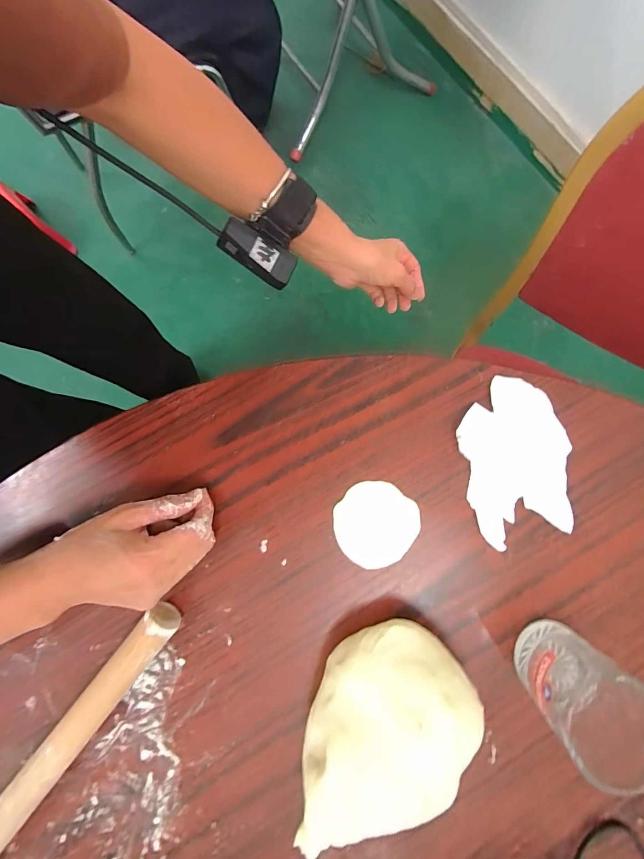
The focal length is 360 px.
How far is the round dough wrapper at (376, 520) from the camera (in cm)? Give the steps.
Opposite edges: (376, 480), (376, 569)
Actual size ≈ 8.1 cm
Size in pixels = 569 − 480 = 89 px
Depth = focal length × actual size / size in pixels = 360 × 8.1 / 89 = 32.8 cm
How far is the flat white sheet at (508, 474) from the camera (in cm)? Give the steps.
Opposite edges: (477, 403), (504, 552)
Actual size ≈ 13.7 cm
Size in pixels = √((504 − 477)² + (552 − 403)²) = 151 px
Depth = focal length × actual size / size in pixels = 360 × 13.7 / 151 = 32.7 cm
